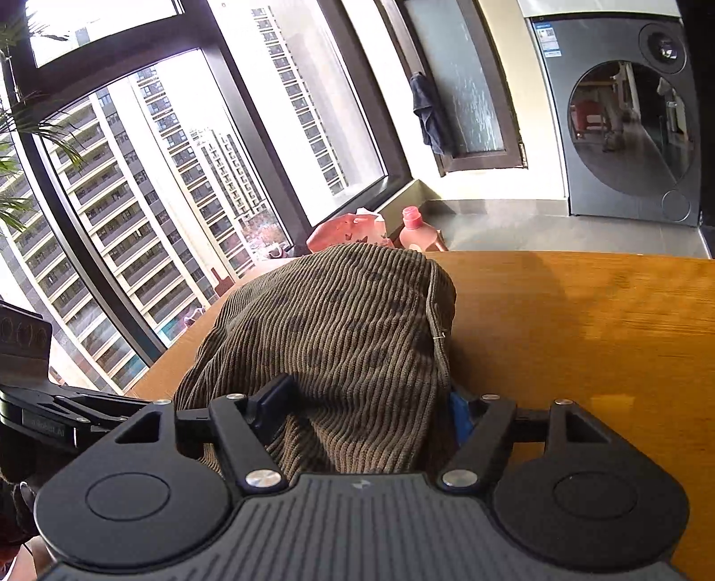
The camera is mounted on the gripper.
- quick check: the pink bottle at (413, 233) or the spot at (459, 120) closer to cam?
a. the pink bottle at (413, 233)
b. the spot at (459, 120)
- a
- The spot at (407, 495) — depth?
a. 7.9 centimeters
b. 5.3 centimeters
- b
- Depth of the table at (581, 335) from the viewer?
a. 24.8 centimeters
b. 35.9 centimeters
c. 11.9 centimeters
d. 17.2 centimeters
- d
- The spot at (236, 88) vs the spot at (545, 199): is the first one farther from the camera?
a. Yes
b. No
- b
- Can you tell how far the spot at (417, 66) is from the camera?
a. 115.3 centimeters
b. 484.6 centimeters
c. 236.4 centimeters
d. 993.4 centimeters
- a
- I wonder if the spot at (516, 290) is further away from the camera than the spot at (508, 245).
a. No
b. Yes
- a
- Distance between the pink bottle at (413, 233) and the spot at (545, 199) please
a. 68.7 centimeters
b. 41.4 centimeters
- a
